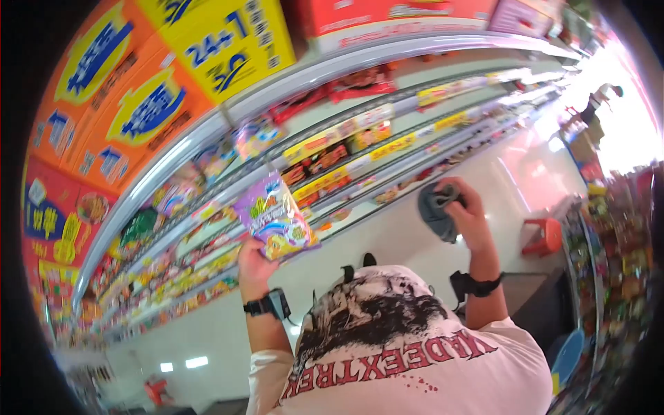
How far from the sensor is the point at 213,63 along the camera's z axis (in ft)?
0.636

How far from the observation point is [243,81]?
250 mm

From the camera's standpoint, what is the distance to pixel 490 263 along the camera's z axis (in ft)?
1.030

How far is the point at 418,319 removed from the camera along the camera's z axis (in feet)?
0.934

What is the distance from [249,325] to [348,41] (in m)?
0.580

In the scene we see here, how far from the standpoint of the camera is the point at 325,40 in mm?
243

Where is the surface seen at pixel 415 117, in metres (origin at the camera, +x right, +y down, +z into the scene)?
(0.267, -0.366, 0.710)

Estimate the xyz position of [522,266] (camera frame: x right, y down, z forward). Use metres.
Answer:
(2.254, 0.658, 1.944)

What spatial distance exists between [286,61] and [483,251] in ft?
1.493

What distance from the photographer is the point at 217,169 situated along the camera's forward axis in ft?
1.453

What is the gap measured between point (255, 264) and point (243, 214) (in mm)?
113

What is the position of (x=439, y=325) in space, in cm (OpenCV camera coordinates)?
(13.6, 16.0, 25.5)

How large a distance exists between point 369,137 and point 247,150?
0.387m

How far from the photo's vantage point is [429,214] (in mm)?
385

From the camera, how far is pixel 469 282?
36.5cm

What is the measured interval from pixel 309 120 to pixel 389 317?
1.449 feet

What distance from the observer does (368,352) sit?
23.7cm
